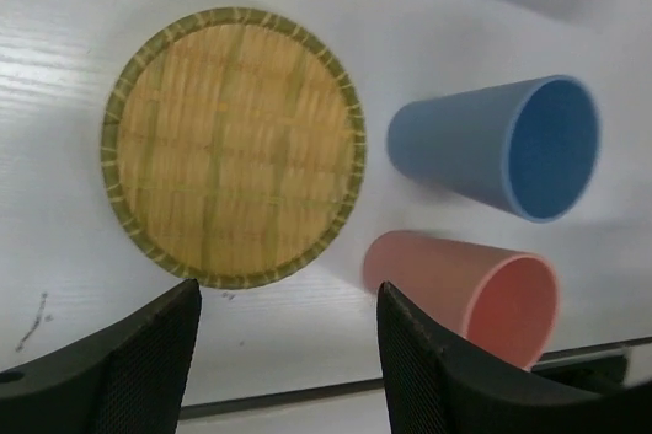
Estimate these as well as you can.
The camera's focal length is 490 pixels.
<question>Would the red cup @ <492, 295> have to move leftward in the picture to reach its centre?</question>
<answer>Yes</answer>
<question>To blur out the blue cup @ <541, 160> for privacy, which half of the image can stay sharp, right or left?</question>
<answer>Left</answer>
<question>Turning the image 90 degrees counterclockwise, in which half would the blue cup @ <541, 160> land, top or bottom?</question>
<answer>Top</answer>
